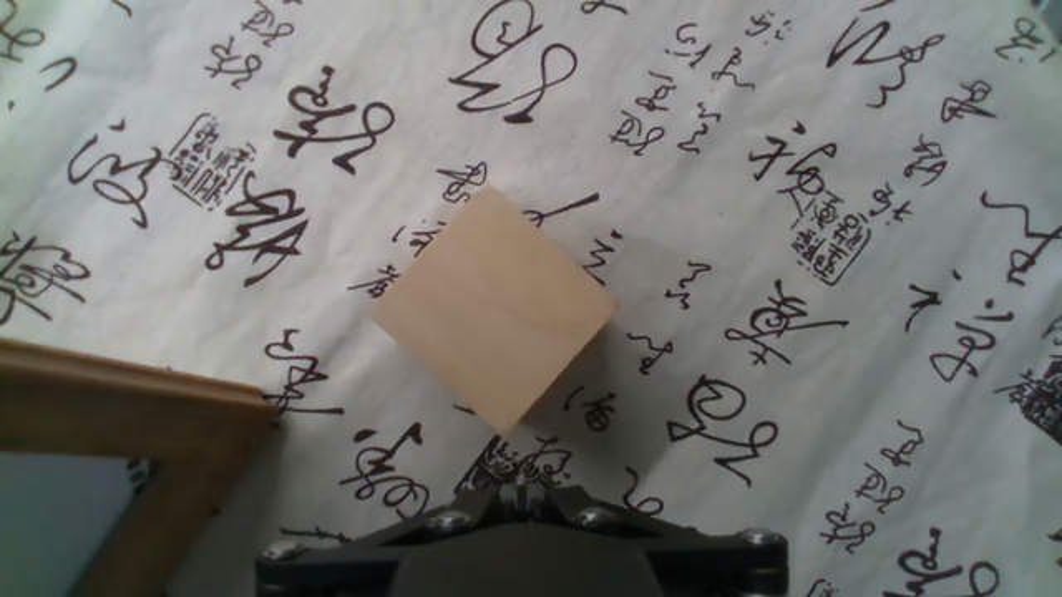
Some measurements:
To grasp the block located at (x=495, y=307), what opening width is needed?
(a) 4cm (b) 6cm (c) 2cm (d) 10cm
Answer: (b)
